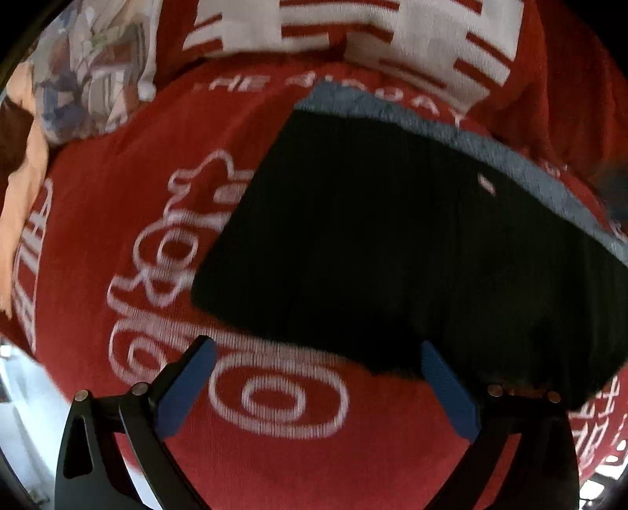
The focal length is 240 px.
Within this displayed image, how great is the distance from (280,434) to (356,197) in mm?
139

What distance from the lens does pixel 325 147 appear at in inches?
5.33

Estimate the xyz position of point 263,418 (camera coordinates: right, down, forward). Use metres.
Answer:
(-0.029, 0.084, 0.115)

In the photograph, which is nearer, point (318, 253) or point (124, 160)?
point (318, 253)

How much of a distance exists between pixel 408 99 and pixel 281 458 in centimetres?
31.2

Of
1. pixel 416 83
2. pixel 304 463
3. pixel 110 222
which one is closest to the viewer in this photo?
pixel 304 463

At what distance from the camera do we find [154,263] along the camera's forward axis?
0.437 ft

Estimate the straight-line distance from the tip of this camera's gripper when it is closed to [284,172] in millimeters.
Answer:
91

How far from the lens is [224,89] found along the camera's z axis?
0.605ft

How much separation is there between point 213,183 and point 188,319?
9.0 centimetres

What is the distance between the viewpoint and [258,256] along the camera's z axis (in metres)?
0.12

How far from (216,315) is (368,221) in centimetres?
9.4

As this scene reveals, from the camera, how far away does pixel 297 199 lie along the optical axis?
0.13 metres

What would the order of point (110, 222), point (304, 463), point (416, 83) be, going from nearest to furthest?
point (304, 463) < point (110, 222) < point (416, 83)

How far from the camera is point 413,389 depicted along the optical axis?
0.399 feet

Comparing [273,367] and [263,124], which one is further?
[263,124]

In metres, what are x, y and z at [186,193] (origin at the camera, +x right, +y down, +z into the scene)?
(-0.090, -0.051, 0.146)

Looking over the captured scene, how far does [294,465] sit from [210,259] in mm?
132

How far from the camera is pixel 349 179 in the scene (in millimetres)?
129

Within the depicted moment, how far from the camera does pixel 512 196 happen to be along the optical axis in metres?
0.13

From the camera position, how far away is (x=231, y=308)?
11.5cm

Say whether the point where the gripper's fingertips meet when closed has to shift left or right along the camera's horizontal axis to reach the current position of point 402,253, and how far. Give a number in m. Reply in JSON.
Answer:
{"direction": "right", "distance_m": 0.044}

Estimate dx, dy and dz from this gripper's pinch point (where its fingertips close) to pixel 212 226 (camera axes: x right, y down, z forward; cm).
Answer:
(-6.3, -6.0, 0.8)

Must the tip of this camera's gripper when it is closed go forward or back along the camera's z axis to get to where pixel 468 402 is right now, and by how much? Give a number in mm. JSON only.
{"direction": "back", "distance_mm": 72}

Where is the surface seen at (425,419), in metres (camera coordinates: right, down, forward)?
(0.068, 0.095, 0.118)

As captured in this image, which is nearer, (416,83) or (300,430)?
(300,430)

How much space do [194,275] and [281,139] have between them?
0.10 m
